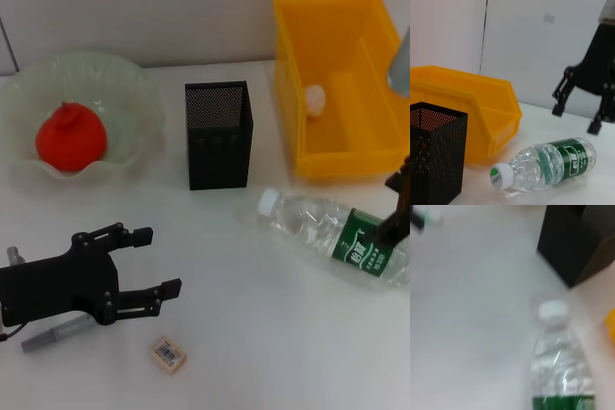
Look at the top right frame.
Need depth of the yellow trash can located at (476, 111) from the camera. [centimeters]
Roughly 37.2 centimeters
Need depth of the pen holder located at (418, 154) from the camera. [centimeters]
Roughly 26.4 centimeters
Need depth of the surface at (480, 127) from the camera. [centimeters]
Roughly 37.6 centimeters
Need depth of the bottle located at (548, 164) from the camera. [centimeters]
Roughly 35.9 centimeters
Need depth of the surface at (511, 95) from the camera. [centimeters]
Roughly 48.6 centimeters
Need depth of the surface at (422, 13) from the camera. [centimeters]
Roughly 55.0 centimeters
